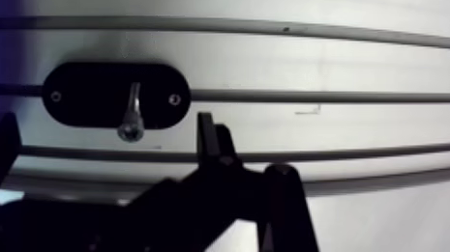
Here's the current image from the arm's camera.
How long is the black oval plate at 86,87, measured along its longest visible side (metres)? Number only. 0.103
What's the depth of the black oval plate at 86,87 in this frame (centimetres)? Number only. 24.9
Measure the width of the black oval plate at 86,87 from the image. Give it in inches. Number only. 1.7
